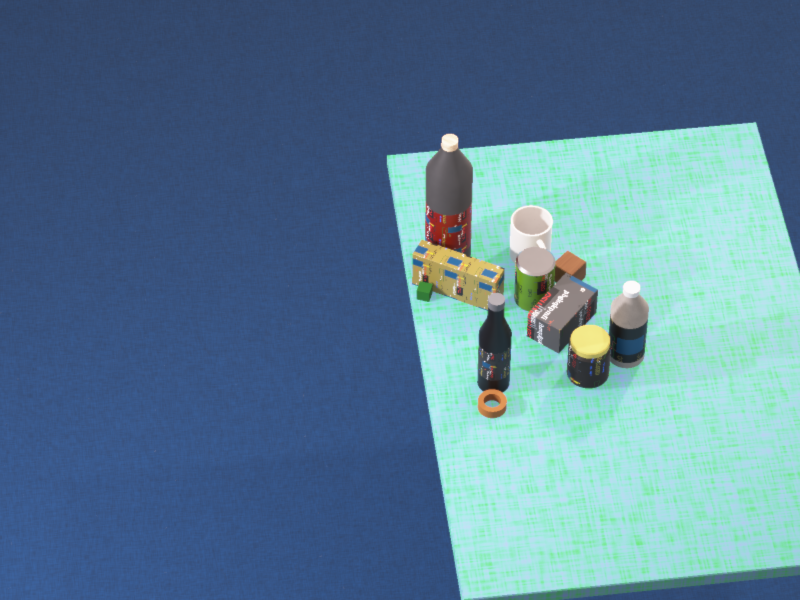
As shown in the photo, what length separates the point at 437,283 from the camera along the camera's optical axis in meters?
5.511

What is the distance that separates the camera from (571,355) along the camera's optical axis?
5330 millimetres

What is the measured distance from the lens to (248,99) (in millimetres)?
6983

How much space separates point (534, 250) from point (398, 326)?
1093 mm

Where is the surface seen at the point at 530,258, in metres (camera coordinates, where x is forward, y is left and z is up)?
(5.443, -0.243, 0.077)

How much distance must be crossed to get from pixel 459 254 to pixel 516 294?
5.16 inches

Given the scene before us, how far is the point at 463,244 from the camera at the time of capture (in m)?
5.529

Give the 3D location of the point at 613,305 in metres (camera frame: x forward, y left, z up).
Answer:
(5.329, -0.389, -0.010)

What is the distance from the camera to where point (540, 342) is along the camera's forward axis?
5.445m

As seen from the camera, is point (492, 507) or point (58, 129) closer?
point (492, 507)

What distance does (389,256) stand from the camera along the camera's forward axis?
6648mm

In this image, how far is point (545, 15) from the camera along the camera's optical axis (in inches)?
282.58

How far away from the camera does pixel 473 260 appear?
17.948 feet

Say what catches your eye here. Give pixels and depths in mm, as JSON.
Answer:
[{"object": "box", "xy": [456, 274], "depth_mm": 5467}, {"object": "bottle", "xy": [628, 327], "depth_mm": 5324}]

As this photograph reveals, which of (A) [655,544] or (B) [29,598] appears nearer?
(A) [655,544]

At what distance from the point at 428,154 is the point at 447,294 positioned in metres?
0.377

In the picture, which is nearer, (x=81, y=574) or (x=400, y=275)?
(x=81, y=574)

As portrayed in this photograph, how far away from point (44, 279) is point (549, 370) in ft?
5.313
